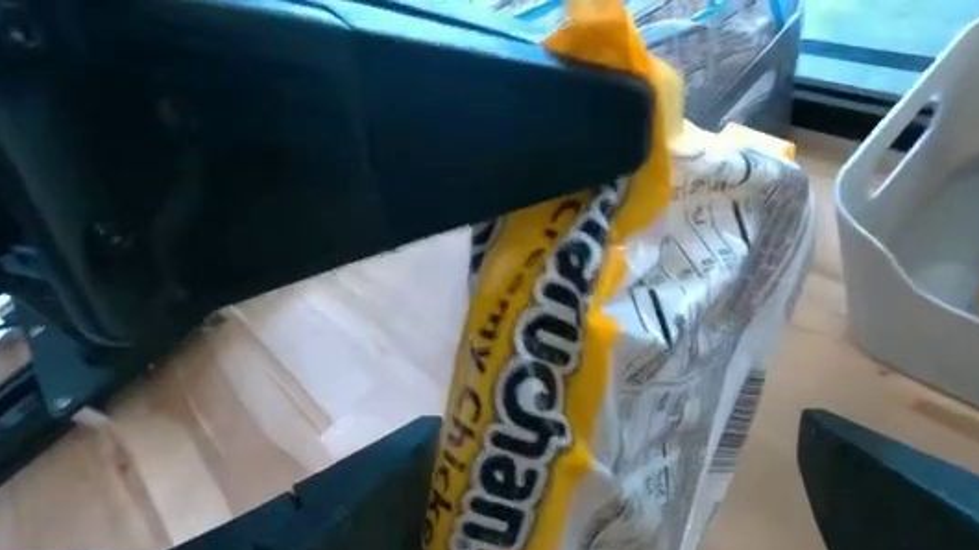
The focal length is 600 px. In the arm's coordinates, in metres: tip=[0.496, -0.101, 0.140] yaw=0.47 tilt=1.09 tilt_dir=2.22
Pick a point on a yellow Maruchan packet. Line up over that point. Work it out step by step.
Yellow Maruchan packet: at (595, 370)
Going straight down, the gripper lands at: (627, 435)
Offset right in the image ≈ 0.004 m
Offset up in the image ≈ -0.009 m (measured parallel to the ground, though from here the point appears above the landing spot)
Image right, in the arm's axes = (cos(yaw), sin(yaw)) = (cos(0.47), sin(0.47)) = (0.892, 0.453)
Image up, in the arm's axes = (-sin(yaw), cos(yaw)) = (-0.453, 0.892)
Move = offset right × image right + offset up × image up = 0.004 × (0.892, 0.453) + (-0.009) × (-0.453, 0.892) = (0.008, -0.006) m
Target = tip + move = (0.496, -0.101) + (0.008, -0.006) = (0.504, -0.107) m
Distance to move = √(0.008² + (-0.006)²) = 0.010 m
Lined up before moving (within 0.02 m)? 0.010 < 0.02, so yes
